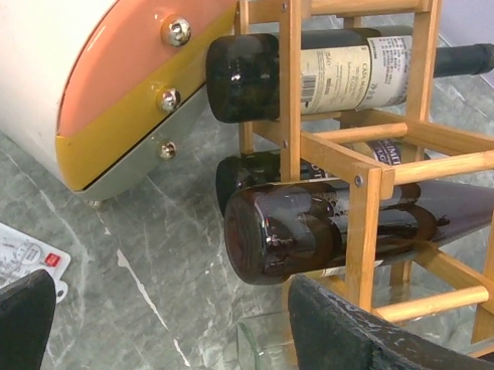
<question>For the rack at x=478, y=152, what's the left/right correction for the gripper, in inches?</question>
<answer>It's 7.7in right.</answer>
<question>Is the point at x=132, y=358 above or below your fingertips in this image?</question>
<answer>In the image, the point at x=132, y=358 is below the fingertips.</answer>
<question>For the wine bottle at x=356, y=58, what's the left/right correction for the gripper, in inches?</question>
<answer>It's 5.8in right.</answer>
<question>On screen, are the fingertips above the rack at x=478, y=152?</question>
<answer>No.</answer>
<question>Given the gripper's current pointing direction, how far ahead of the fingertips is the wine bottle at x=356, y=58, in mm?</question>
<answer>Around 269mm to go.</answer>
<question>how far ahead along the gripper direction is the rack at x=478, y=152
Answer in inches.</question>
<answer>About 5.4in, forward only.</answer>
